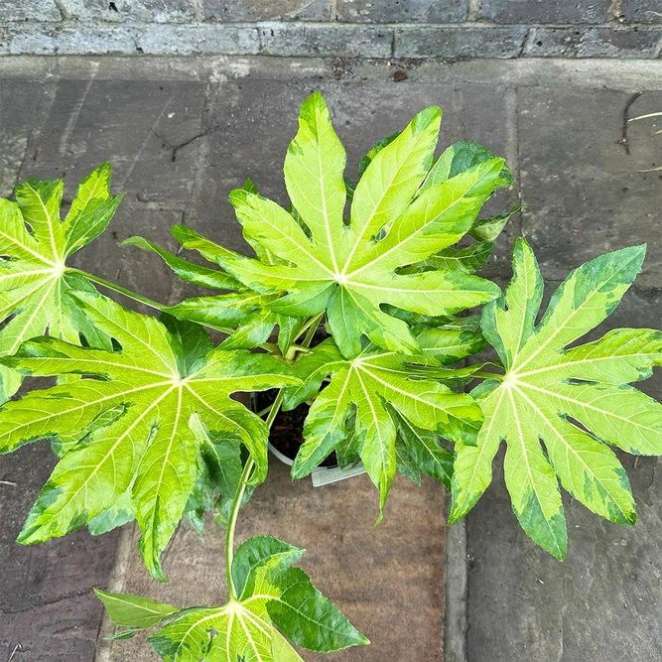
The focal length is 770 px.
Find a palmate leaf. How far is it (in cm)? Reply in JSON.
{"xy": [363, 239], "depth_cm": 76.7}
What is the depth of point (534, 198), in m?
1.28
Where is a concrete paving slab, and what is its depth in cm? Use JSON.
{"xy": [122, 135], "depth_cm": 134.2}
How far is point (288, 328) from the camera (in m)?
0.80
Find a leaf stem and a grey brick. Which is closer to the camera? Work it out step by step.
Leaf stem: at (249, 469), depth ≈ 85.8 cm
Grey brick: at (459, 42), depth ≈ 135.0 cm
Comparison: 85.8 < 135.0
Answer: leaf stem
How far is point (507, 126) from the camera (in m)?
1.33
